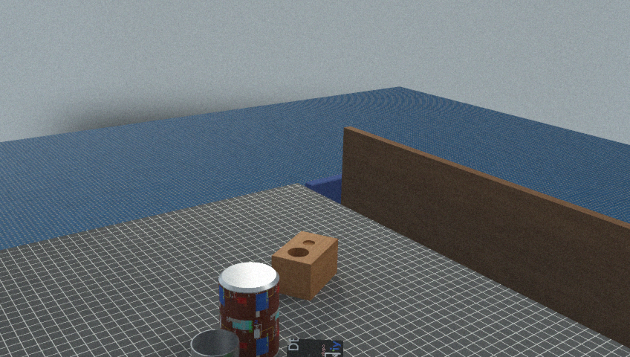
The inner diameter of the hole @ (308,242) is 19 mm.
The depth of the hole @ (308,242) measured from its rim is 4 mm.
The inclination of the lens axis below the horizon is 19 degrees.
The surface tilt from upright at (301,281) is 0 degrees.
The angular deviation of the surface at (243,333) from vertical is 0 degrees.
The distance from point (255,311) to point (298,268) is 183 mm.
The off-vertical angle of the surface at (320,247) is 90 degrees.
